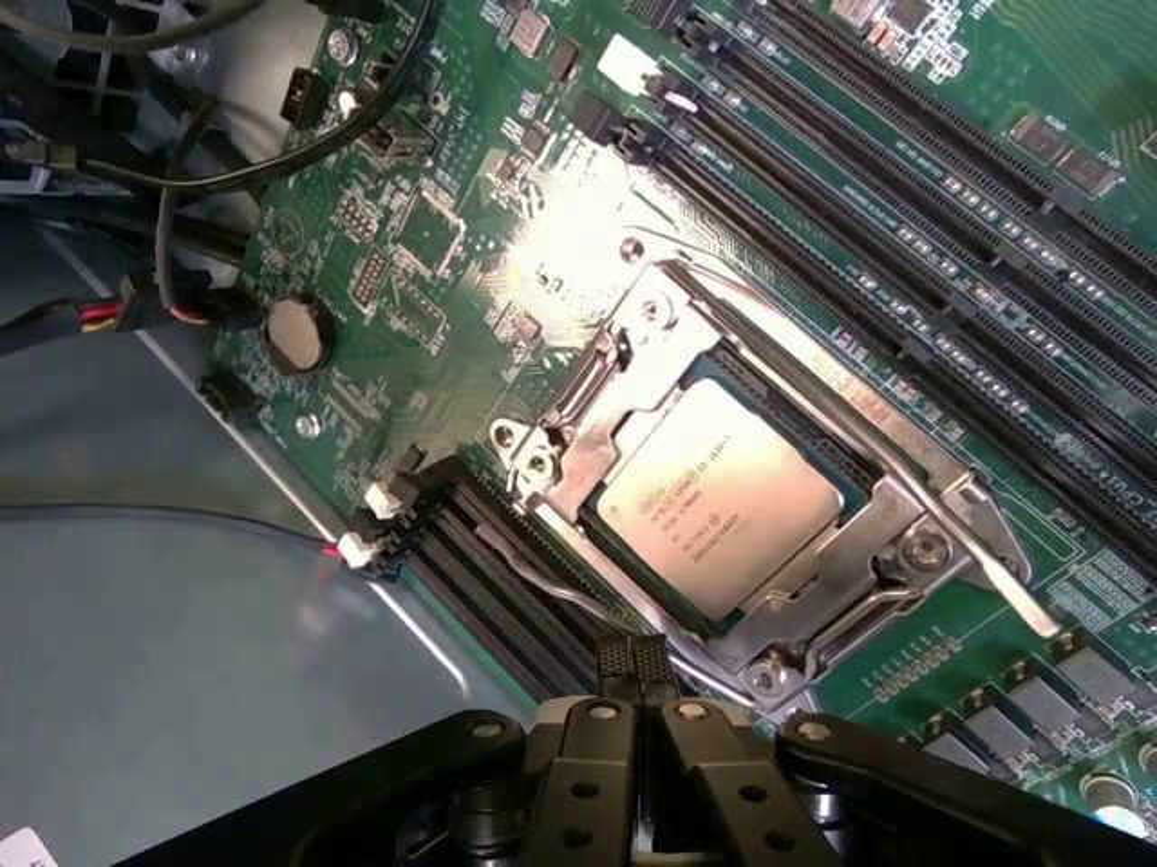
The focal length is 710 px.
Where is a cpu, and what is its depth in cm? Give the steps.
Position in the image: (722, 508)
Opposite edges: (650, 440), (782, 563)
Size in pixels = √((782 - 650)² + (563 - 440)²) = 180 px
Real size ≈ 3.7 cm
Distance from the camera = focal length · real size / size in pixels = 710 · 3.7 / 180 = 14.6 cm
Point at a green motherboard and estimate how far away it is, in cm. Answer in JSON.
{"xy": [454, 217], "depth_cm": 16.8}
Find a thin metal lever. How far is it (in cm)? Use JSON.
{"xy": [986, 551], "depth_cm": 13.0}
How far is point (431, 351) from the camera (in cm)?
18.2
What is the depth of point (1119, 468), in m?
0.117
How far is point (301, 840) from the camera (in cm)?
7.1
